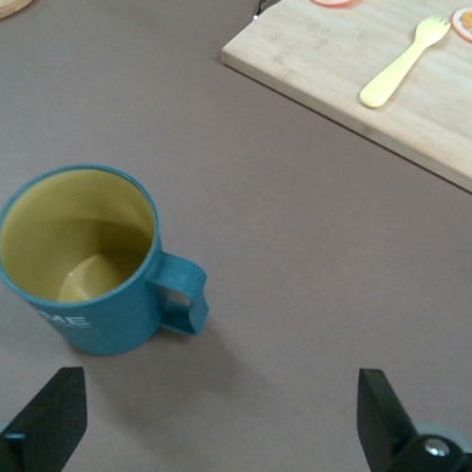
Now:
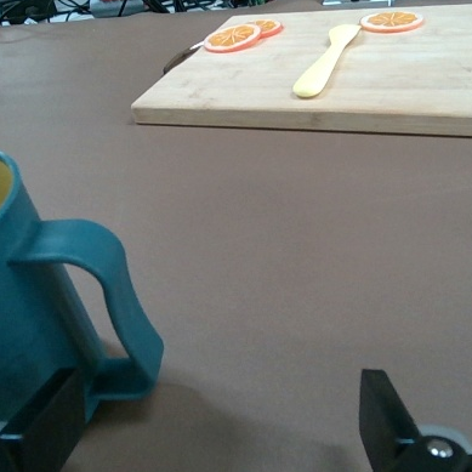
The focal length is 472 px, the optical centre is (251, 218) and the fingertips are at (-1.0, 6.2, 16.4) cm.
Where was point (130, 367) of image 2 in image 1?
[184, 314]
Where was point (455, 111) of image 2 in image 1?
out of view
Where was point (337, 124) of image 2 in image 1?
[383, 141]
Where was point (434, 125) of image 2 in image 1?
[453, 176]
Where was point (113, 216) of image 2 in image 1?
[188, 166]
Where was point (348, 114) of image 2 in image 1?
[394, 139]
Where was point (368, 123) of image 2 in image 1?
[406, 151]
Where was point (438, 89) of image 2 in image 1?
out of view
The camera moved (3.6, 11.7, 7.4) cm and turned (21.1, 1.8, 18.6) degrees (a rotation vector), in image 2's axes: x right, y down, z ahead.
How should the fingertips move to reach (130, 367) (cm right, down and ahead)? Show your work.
Match in image 1: (184, 314)
Lens distortion: small
Corrected for the turn = (184, 314) rotated by (-21.1, -1.8, -18.6) degrees = (228, 541)
Shift in y = 541 - 367 = 174 px
Pixels from centre = 541 - 218 = 323 px
Depth = (focal length * move down - pixels from centre * move ahead) / shift = (472 * 11.7 - 323 * 7.4) / 174 = (5522.4 - 2390.2) / 174 = 3132.2 / 174 = 18.0 cm
Right of the camera = (x - centre x) * depth / focal length = (130 - 251) * 18.0 / 472 = -4.6 cm
Down from the camera = (y - centre y) * depth / focal length = (367 - 218) * 18.0 / 472 = 5.7 cm
From the fingertips = (right, down, depth) - fingertips = (-4.6, 5.7, 18.0) - (-1.0, 6.2, 16.4) = (-3.6, -0.5, 1.6) cm
Would the fingertips close on that exact spot? no
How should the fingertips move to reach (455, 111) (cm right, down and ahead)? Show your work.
Match in image 1: out of view, so can't triangulate
Depth ~ 30.1 cm
Right of the camera = (x - centre x) * depth / focal length = (455 - 251) * 30.1 / 472 = 13.0 cm
Down from the camera = (y - centre y) * depth / focal length = (111 - 218) * 30.1 / 472 = -6.8 cm
From the fingertips = (right, down, depth) - fingertips = (13.0, -6.8, 30.1) - (-1.0, 6.2, 16.4) = (14.0, -13.0, 13.7) cm
Would the fingertips close on that exact spot? no
